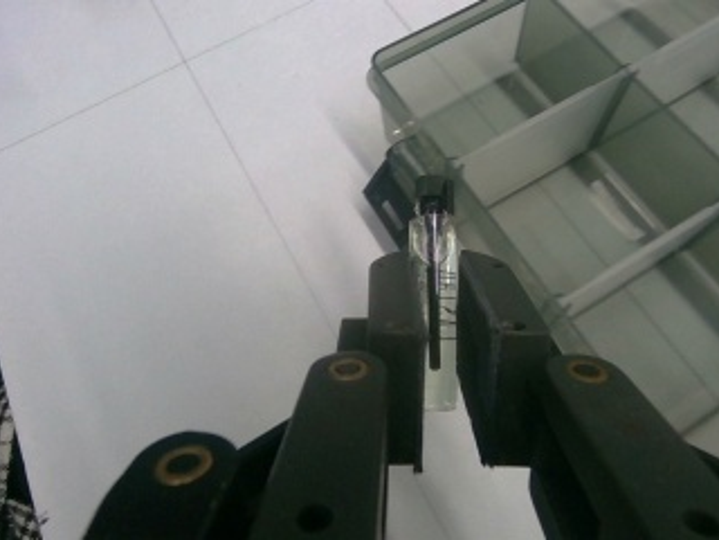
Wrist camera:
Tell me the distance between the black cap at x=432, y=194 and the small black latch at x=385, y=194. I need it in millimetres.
75 mm
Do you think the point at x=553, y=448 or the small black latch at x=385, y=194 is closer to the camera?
the point at x=553, y=448
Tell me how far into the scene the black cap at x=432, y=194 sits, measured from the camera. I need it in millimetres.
94 mm
